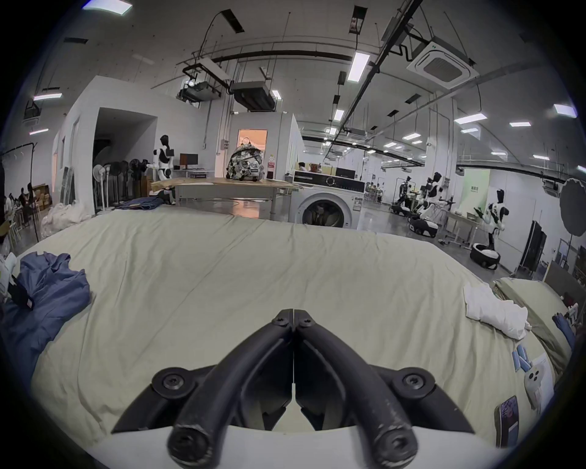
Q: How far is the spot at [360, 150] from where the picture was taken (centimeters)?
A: Approx. 679.5 centimeters.
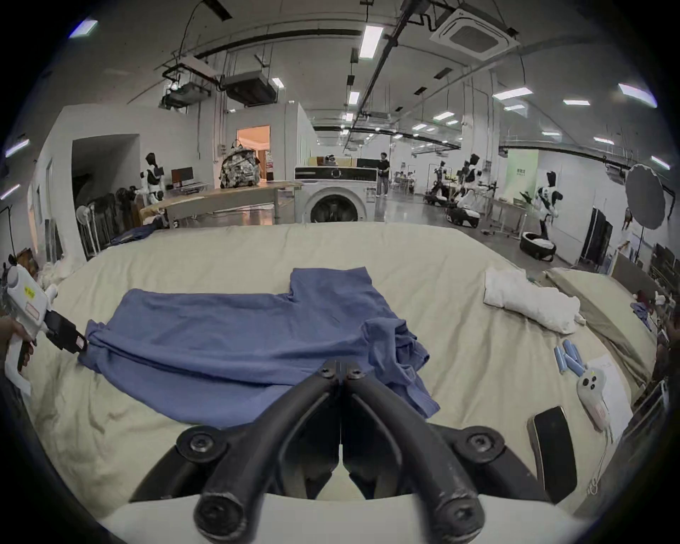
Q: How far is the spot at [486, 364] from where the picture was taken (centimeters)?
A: Approx. 24.6 centimeters.
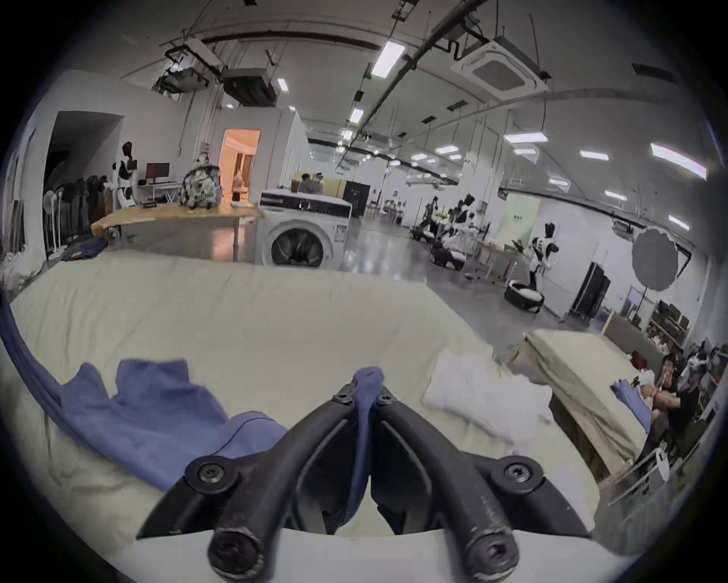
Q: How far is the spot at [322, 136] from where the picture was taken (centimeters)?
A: Approx. 656.6 centimeters.
